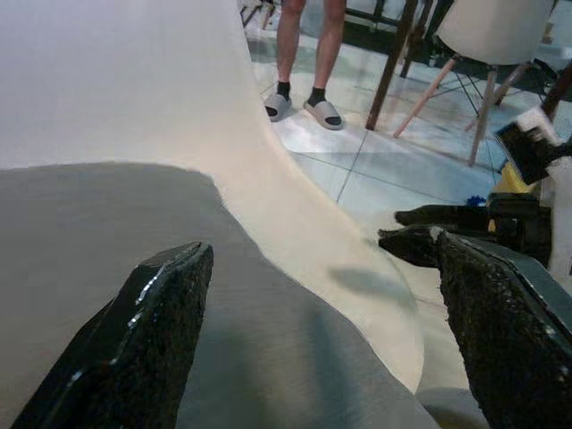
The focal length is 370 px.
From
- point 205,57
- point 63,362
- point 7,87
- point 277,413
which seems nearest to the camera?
point 63,362

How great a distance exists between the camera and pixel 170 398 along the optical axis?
7.9cm

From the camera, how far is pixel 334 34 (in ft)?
4.887

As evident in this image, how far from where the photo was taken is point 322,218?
43.1cm

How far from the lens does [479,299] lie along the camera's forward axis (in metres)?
0.081

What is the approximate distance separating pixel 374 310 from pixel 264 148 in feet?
0.794

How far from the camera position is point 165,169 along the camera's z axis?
0.399 m

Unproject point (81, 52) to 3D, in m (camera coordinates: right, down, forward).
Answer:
(-0.202, -0.156, 0.347)

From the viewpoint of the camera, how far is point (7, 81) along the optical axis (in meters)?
0.318

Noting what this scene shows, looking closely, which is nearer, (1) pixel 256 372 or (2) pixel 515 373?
(2) pixel 515 373

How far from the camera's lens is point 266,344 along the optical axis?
20.6 cm

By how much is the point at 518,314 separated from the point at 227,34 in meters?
0.423

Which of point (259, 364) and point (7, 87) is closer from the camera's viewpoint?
point (259, 364)

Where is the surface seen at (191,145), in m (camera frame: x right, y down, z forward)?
(-0.120, -0.083, 0.441)

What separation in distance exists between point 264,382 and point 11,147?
1.033 ft

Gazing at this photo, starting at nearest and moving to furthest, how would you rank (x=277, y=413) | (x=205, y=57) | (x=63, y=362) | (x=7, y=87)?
(x=63, y=362)
(x=277, y=413)
(x=7, y=87)
(x=205, y=57)

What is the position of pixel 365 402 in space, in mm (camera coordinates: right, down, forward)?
(40, 101, 192)

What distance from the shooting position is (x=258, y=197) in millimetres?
446

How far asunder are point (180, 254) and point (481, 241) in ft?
0.247

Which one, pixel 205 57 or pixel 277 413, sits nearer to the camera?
pixel 277 413

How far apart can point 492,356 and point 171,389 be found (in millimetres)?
69

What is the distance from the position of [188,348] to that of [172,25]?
0.388 metres

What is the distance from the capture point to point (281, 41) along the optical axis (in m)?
1.503
